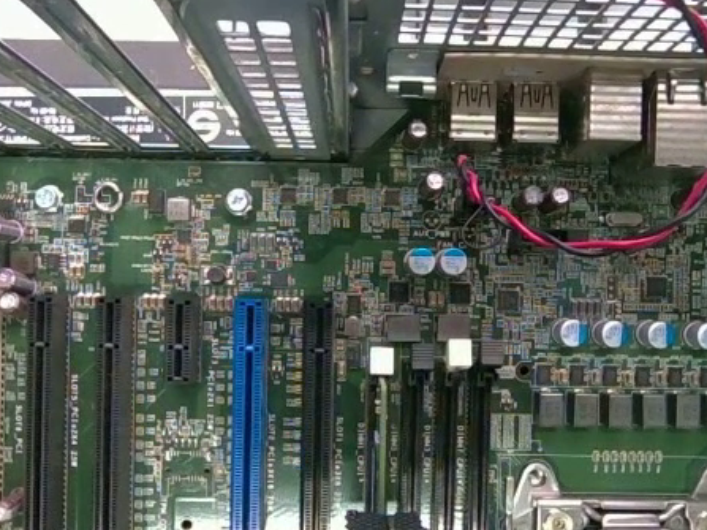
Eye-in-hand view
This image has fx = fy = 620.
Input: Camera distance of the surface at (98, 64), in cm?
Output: 12.3 cm
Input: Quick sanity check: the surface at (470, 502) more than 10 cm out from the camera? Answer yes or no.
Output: yes
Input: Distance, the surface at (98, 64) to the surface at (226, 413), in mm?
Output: 108 mm
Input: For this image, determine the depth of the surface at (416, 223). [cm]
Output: 19.4 cm
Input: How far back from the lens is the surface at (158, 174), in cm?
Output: 19.4 cm
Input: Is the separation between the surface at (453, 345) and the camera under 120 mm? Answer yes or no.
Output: no
